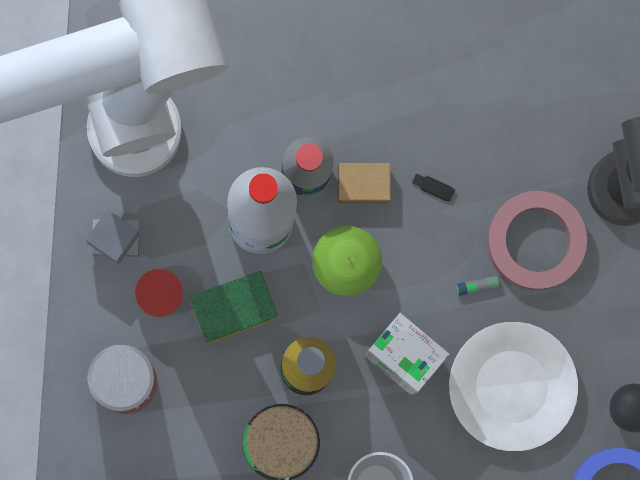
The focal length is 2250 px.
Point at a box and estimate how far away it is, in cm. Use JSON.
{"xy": [406, 354], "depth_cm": 253.7}
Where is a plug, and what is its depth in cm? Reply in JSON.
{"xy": [434, 187], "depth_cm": 265.1}
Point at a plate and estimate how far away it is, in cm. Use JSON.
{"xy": [513, 386], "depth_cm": 263.2}
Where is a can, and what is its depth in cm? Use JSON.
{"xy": [122, 379], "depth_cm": 251.1}
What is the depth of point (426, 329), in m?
2.640
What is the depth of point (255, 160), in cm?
265.5
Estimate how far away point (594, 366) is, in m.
2.642
